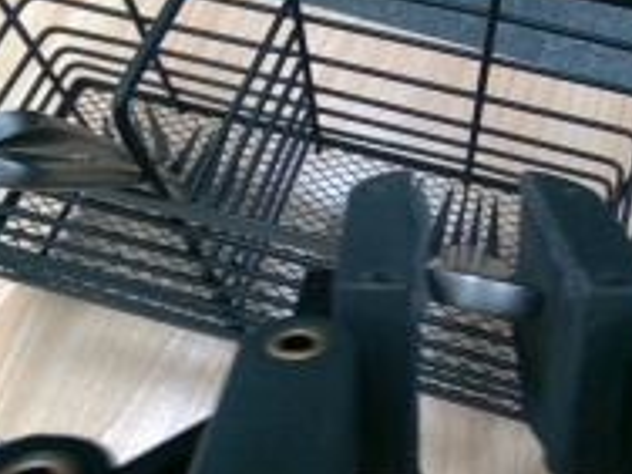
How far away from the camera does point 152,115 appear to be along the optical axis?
0.973ft

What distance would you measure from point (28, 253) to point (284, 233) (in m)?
0.14

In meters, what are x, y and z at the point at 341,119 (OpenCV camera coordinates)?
(0.011, -0.047, 0.297)

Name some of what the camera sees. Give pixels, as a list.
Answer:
- steel handle [479,287]

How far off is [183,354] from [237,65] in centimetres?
12.7

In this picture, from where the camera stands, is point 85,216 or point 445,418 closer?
point 445,418

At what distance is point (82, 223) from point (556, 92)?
0.20 metres

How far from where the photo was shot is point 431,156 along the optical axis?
290 millimetres

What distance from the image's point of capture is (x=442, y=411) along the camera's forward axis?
0.25m

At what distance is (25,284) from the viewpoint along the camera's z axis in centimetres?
26.6

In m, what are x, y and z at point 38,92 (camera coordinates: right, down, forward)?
(-0.114, -0.061, 0.326)

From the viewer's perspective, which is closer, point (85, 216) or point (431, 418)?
point (431, 418)

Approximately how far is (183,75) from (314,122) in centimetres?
6.2

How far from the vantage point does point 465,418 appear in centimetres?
24.8

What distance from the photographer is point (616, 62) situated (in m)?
1.06

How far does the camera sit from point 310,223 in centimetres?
28.4

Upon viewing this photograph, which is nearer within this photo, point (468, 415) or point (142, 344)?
point (468, 415)

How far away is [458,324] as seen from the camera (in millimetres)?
253
